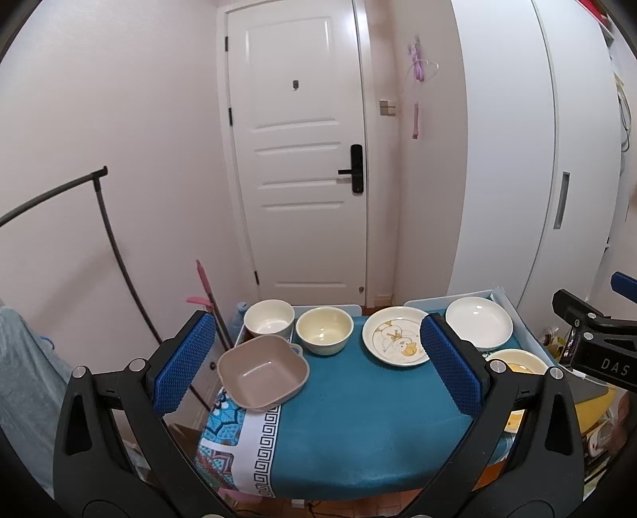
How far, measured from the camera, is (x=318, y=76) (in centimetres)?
107.0

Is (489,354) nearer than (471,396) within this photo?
No

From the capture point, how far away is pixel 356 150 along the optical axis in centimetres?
123.5

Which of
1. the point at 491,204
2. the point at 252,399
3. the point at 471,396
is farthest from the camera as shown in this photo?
the point at 491,204

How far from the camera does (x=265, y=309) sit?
1.921 ft

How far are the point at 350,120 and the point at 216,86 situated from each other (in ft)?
2.65

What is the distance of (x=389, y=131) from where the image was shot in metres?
1.17

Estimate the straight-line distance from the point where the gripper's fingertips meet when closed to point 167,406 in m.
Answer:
0.09

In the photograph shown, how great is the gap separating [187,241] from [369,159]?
1017 mm

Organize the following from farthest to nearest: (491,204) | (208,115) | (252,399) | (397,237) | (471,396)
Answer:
(397,237)
(208,115)
(491,204)
(252,399)
(471,396)

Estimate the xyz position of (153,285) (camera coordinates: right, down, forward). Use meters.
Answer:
(-0.617, 0.129, 0.772)

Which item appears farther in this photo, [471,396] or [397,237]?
[397,237]

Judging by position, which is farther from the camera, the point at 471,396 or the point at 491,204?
the point at 491,204

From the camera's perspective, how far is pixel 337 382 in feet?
1.45

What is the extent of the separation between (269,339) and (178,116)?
3.292 ft

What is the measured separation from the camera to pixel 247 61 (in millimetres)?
1046

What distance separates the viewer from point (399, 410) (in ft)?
1.19

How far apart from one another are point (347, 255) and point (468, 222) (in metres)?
0.97

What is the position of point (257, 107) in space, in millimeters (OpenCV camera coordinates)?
(-330, -806, 1170)

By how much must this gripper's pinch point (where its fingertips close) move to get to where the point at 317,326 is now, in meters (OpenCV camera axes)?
(0.001, 0.138, 0.418)

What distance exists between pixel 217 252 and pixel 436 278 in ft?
3.56

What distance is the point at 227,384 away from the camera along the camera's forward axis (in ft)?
1.32

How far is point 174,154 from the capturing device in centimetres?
86.5

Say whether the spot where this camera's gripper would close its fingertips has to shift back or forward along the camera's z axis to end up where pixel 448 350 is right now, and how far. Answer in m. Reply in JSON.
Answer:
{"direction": "back", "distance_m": 0.053}

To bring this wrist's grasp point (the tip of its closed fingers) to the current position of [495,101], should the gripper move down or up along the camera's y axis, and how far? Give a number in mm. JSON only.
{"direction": "up", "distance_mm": 412}

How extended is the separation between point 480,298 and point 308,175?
106.6cm

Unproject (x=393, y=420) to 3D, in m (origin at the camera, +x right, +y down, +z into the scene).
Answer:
(0.136, 0.299, 0.344)
